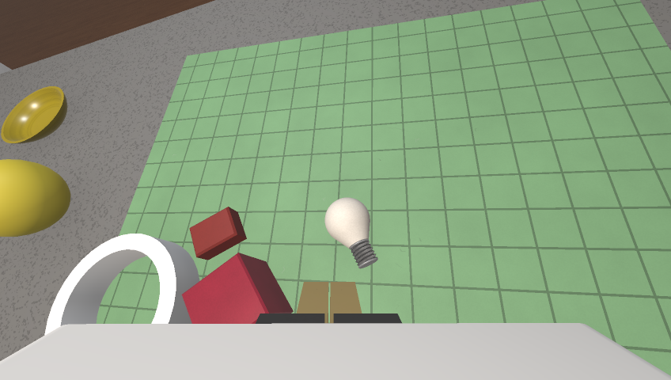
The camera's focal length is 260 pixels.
the ball alignment move from the gripper axis: Left: 24.3 cm / up: 3.2 cm.
fingertips nearer the bowl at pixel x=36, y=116 or the roll of tape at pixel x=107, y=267: The roll of tape.
Camera frame vertical offset sign from the gripper's centerline for the bulb: Up.
